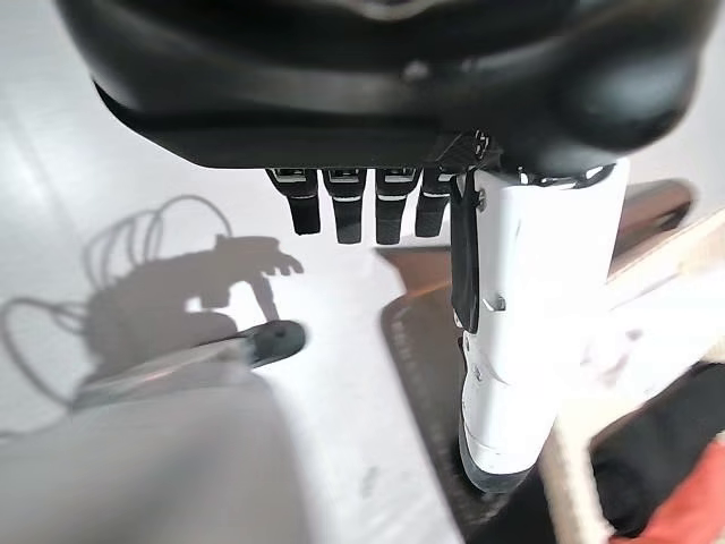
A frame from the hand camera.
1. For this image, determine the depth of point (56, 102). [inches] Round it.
21 inches
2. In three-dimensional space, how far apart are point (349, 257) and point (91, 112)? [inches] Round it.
17 inches
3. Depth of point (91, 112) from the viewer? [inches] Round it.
21 inches
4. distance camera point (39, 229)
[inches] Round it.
20 inches
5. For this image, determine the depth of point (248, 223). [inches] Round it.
23 inches
